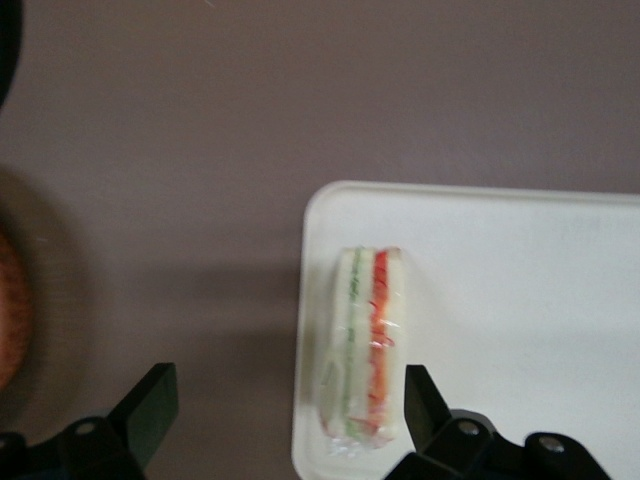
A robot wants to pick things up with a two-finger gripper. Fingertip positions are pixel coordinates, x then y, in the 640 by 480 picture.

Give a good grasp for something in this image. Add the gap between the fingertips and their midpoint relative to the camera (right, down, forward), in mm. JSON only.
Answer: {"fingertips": [[309, 367], [418, 378]], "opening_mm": 72, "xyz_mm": [27, 85, 258]}

